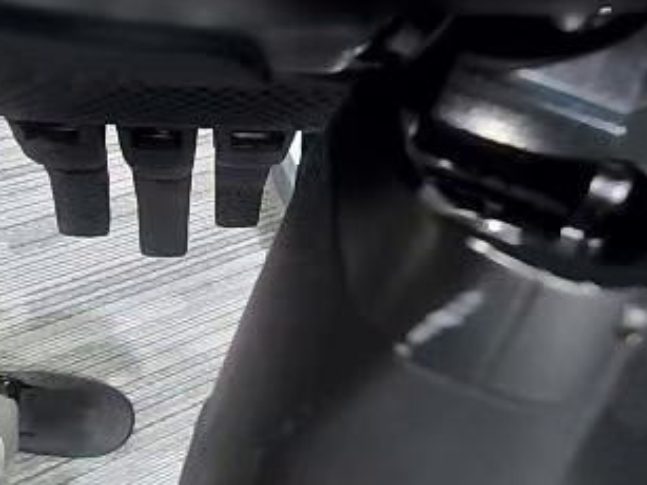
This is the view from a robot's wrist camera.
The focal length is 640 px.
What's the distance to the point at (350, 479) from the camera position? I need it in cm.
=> About 7.4 centimetres
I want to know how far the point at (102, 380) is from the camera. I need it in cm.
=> About 54.9 centimetres
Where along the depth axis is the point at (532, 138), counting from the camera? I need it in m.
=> About 0.067 metres
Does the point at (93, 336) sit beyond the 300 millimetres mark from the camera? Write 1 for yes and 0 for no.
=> 1
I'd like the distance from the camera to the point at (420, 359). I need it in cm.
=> About 6.6 centimetres
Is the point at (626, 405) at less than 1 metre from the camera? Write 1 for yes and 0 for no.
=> 1
